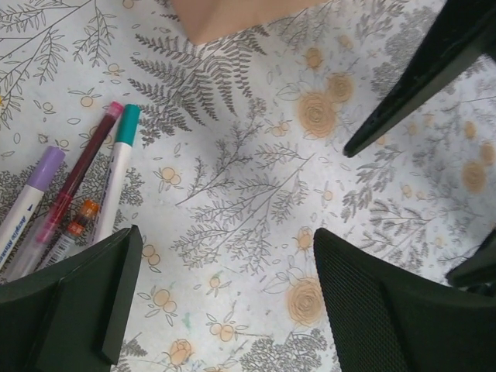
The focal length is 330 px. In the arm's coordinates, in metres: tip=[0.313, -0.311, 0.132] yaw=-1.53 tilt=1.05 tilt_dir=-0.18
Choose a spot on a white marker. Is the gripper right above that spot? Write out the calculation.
White marker: pixel (8, 234)
Going straight down, the gripper lands at: (172, 232)
Offset right in the image ≈ -0.108 m
Offset up in the image ≈ -0.003 m
Image right, in the arm's axes = (cos(yaw), sin(yaw)) = (cos(-1.53), sin(-1.53)) = (0.041, -0.999)
Image up, in the arm's axes = (-sin(yaw), cos(yaw)) = (0.999, 0.041)
Move = offset right × image right + offset up × image up = -0.108 × (0.041, -0.999) + (-0.003) × (0.999, 0.041) = (-0.007, 0.108) m
Target = tip + move = (0.313, -0.311) + (-0.007, 0.108) = (0.306, -0.203) m
Distance to move = √((-0.007)² + 0.108²) = 0.108 m
Lined up (within 0.02 m)? 0.108 ≥ 0.02, so no
